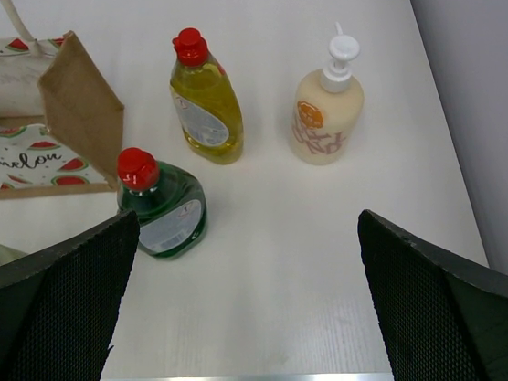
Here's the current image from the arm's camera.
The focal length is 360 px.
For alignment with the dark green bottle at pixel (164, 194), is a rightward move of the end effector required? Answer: No.
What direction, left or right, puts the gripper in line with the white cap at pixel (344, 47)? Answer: The white cap at pixel (344, 47)? right.
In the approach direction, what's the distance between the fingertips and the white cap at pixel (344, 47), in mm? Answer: 217 millimeters forward.
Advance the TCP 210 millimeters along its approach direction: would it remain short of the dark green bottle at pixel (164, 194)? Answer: No.
